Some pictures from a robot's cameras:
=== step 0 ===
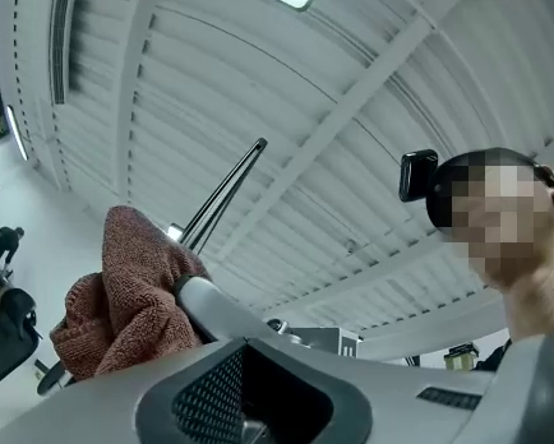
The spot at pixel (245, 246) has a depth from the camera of 2.45 meters.
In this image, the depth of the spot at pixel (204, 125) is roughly 1.51 meters.
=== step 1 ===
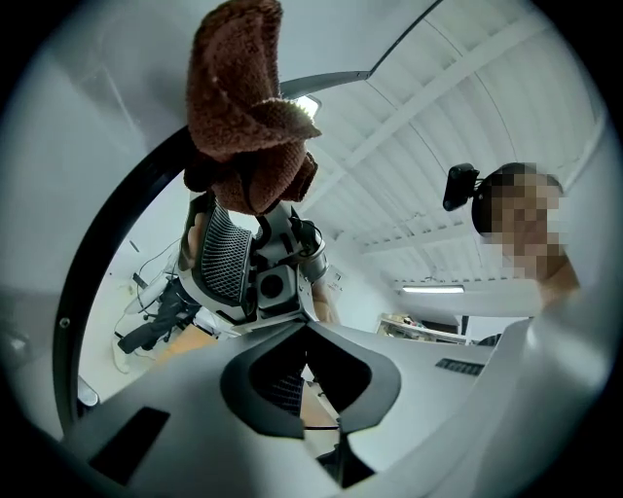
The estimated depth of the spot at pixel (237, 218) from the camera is 2.20 meters.
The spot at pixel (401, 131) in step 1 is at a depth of 1.00 meters.
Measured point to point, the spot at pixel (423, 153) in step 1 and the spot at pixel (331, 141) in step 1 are 0.99 meters apart.
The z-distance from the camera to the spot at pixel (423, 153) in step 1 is 1.03 meters.
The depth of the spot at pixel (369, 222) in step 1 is 2.28 meters.
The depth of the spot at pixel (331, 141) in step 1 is 1.47 meters.
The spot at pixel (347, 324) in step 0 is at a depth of 3.26 meters.
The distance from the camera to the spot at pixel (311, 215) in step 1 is 2.81 meters.
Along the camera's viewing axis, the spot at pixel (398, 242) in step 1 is 2.18 meters out.
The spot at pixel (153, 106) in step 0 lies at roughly 1.44 meters from the camera.
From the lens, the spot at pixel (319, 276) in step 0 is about 2.49 meters away.
